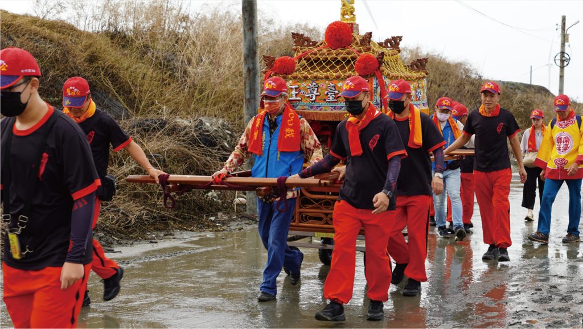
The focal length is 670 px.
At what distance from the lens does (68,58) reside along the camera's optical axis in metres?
13.2

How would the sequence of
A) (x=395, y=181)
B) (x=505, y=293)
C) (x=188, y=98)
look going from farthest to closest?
1. (x=188, y=98)
2. (x=505, y=293)
3. (x=395, y=181)

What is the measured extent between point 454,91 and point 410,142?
2128 centimetres

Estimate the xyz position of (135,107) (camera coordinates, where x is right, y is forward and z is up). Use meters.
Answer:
(-3.02, 12.94, 1.11)

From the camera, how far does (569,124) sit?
29.9ft

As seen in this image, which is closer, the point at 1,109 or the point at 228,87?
the point at 1,109

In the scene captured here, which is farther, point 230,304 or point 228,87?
point 228,87

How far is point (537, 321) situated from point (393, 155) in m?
1.77

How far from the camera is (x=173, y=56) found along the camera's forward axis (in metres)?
15.6

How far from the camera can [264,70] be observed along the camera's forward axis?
7406mm

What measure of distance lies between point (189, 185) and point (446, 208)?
819 centimetres

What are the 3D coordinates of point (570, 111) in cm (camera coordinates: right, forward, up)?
(379, 912, 72)

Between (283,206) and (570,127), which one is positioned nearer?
(283,206)

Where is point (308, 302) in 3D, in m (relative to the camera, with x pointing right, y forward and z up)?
(0.16, 6.16, -1.27)

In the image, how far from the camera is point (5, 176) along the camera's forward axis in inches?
143

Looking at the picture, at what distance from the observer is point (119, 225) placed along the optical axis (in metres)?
9.17

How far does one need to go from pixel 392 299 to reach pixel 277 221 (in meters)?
1.33

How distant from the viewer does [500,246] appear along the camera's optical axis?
7.94 metres

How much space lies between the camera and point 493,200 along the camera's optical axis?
8.01 m

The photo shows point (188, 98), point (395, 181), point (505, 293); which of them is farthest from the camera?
point (188, 98)

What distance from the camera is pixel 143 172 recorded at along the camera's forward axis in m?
10.3

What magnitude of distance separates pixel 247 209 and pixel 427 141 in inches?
196

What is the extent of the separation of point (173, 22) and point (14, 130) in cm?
1356
